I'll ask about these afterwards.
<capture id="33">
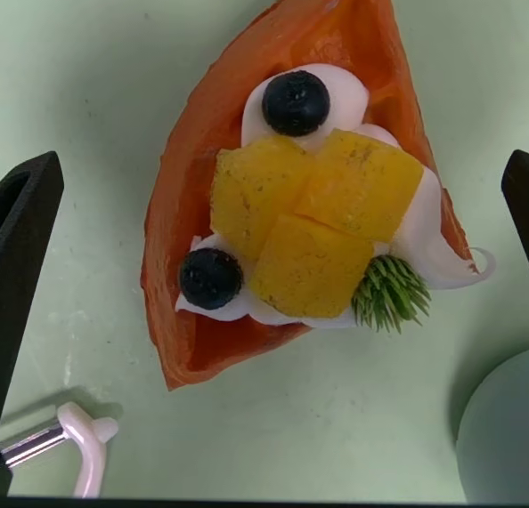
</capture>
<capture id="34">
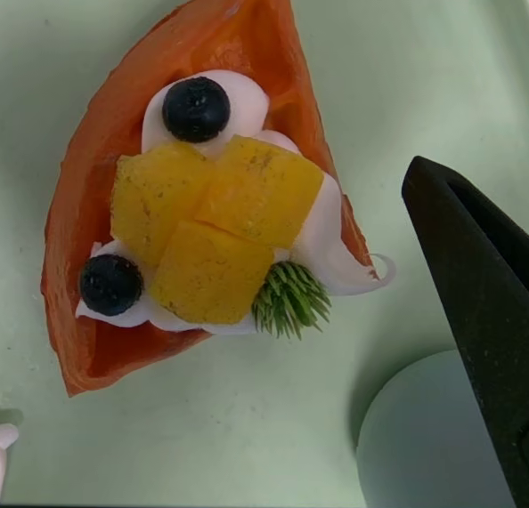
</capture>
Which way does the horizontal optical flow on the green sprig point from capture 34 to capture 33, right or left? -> right
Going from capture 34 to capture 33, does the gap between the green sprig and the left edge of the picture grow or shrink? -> grow
